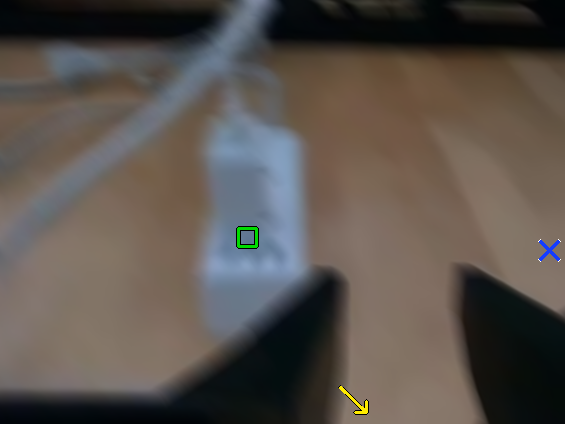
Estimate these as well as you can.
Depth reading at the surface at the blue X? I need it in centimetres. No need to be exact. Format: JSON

{"answer_cm": 30}

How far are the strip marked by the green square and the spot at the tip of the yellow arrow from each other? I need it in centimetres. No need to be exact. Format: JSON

{"answer_cm": 10}

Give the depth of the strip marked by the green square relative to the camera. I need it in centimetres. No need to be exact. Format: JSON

{"answer_cm": 25}

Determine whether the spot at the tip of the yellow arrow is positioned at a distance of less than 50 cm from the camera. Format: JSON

{"answer": true}

